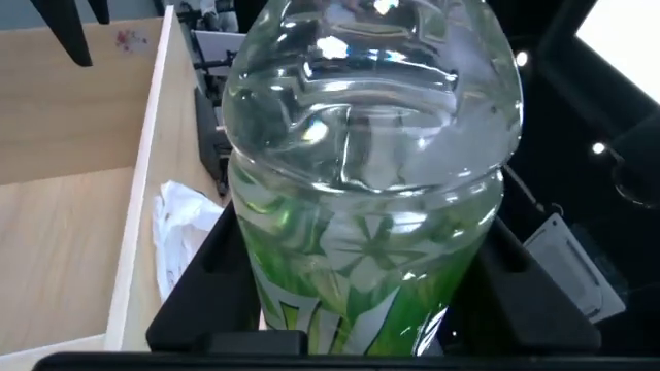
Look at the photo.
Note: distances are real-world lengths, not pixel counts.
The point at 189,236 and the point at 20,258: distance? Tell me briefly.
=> Approximately 77.4 cm.
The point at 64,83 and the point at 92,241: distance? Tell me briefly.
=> Approximately 46.6 cm.
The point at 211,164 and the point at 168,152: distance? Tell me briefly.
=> Approximately 33.2 cm.
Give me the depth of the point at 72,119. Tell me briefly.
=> The depth is 98.7 cm.
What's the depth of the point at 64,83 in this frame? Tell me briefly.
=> The depth is 91.4 cm.
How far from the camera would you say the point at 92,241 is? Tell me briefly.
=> That's 103.3 cm.
